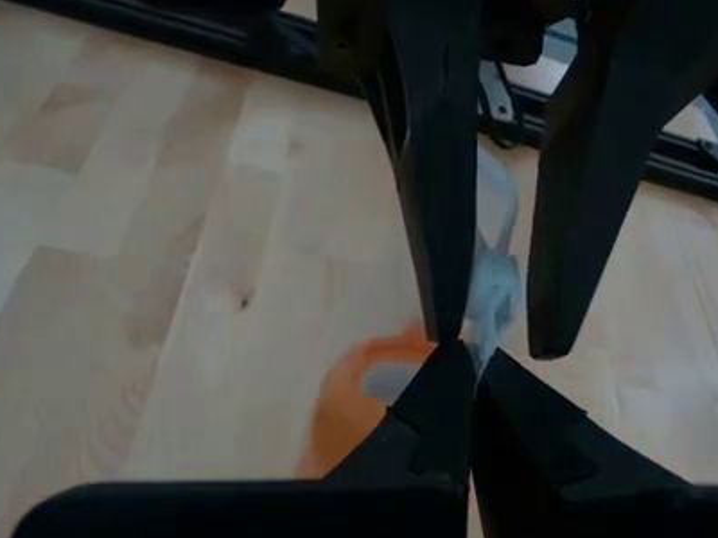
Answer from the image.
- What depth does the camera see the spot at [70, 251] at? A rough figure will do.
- It's roughly 36 centimeters from the lens.
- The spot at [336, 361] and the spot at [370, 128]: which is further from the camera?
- Farther: the spot at [370, 128]
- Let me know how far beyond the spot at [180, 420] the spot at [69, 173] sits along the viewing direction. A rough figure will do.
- 8 centimeters.
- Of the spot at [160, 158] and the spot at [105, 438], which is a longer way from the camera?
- It's the spot at [160, 158].
